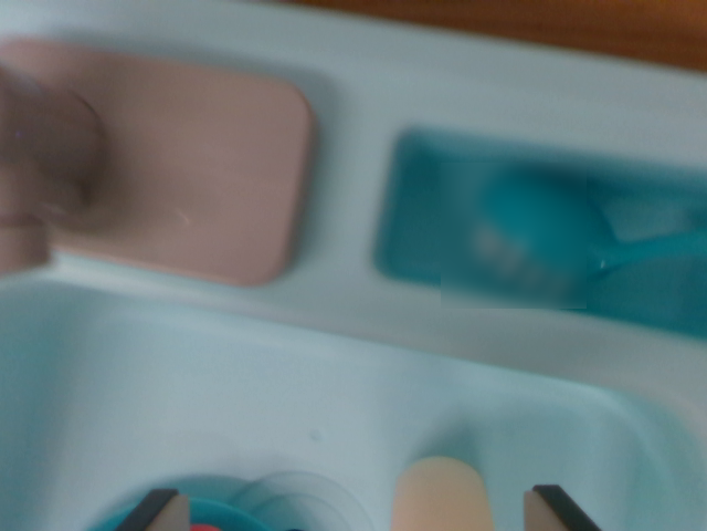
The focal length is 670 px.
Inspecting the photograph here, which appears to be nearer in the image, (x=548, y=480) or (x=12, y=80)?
(x=12, y=80)

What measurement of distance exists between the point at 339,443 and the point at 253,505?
36 millimetres

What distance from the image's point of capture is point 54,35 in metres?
0.170

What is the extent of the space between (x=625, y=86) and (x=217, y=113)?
98 millimetres

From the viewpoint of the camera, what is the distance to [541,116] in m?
0.166

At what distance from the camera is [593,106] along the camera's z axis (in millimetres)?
165

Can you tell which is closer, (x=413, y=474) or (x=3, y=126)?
(x=3, y=126)

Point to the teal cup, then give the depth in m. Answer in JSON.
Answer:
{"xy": [215, 513], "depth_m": 0.221}

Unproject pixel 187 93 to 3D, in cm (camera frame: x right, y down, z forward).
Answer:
(-3.9, -4.1, 15.5)

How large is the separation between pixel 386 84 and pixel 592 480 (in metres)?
0.147

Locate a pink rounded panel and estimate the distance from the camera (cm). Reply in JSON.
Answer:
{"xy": [193, 159], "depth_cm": 15.5}

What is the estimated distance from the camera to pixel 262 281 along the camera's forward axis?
0.157 meters

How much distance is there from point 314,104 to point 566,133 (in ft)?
0.204

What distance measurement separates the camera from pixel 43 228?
132 millimetres

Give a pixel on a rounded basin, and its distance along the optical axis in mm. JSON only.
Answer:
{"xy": [276, 410], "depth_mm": 233}

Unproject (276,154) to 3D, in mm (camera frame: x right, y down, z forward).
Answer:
(-19, -27, 155)

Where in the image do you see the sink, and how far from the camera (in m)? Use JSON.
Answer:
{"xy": [276, 376], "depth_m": 0.233}

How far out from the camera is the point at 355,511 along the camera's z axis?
9.11 inches

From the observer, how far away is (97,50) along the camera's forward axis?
15.7 centimetres

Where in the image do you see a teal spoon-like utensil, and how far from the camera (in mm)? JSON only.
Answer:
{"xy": [541, 238], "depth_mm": 174}

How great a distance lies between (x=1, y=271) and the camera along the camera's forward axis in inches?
4.93

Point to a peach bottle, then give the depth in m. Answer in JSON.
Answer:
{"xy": [442, 497], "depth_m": 0.186}

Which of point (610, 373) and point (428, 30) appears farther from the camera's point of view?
point (428, 30)
